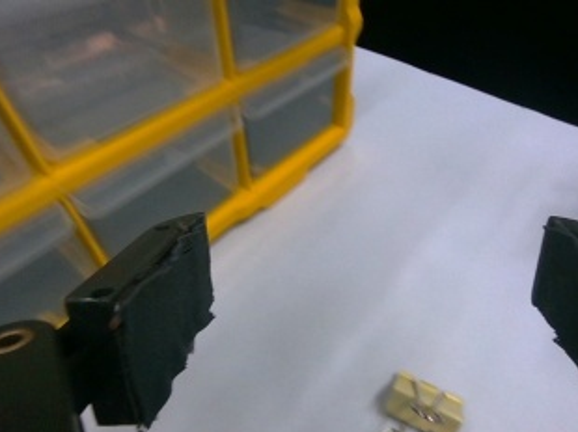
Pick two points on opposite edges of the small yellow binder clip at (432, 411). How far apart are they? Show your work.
Physical size ≈ 4.0 cm
Edges: (390, 392), (460, 424)
Apparent size = √((460 - 390)² + (424 - 392)²) = 77 px
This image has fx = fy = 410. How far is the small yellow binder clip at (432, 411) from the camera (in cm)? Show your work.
Distance = focal length · physical size / apparent size = 410 · 4.0 / 77 = 21.3 cm
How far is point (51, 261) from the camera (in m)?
0.212
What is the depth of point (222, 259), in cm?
30.7
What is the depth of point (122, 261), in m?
0.075
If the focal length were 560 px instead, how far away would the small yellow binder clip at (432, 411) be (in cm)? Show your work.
Distance = focal length · physical size / apparent size = 560 · 4.0 / 77 = 29.1 cm
